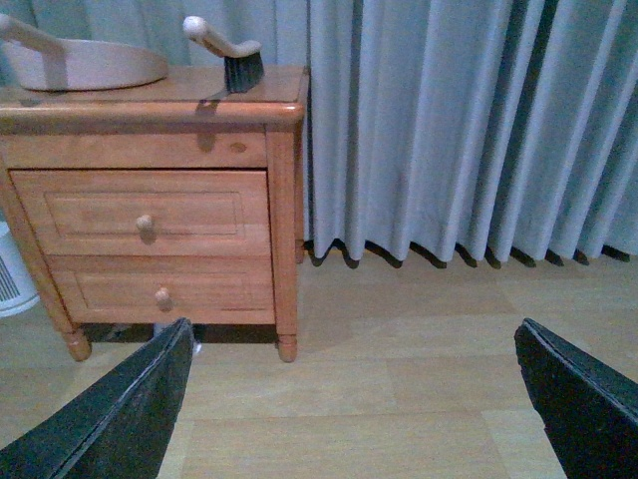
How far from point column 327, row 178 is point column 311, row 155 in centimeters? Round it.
7 centimetres or so.
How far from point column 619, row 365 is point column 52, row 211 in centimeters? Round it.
111 centimetres or so.
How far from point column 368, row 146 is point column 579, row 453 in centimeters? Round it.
86 centimetres or so.
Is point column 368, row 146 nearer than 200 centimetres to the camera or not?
Yes
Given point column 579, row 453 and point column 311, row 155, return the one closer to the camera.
Point column 579, row 453 is closer to the camera.
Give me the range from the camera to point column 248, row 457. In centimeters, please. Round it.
Maybe 64 centimetres.
